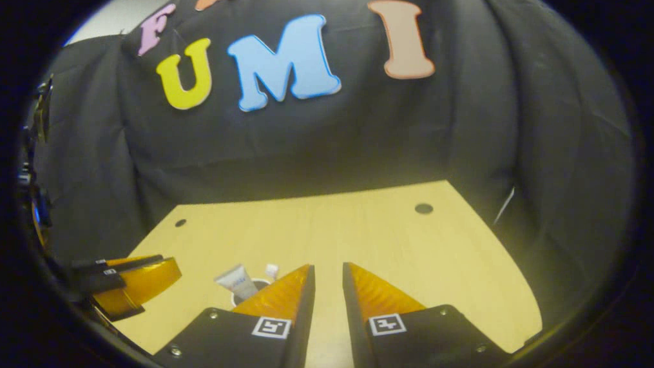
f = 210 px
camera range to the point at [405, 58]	45.8 centimetres
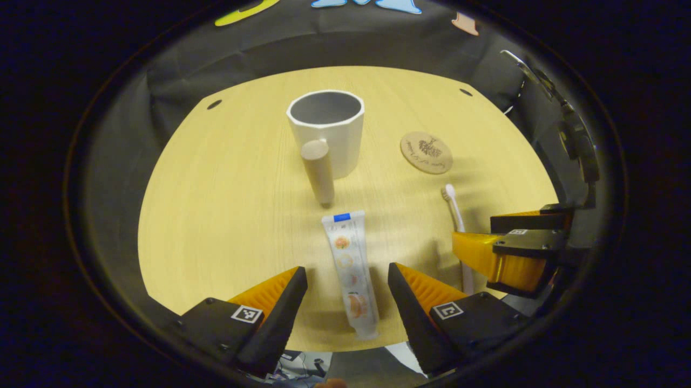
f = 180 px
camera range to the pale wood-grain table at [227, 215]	20.6 centimetres
